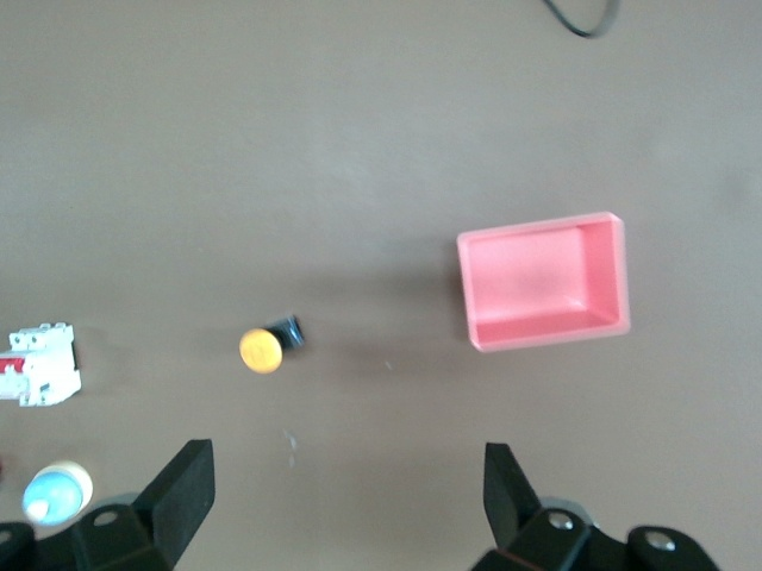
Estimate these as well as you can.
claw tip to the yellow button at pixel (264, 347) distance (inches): 12
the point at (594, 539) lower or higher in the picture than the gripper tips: lower
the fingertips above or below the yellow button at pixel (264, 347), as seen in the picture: below
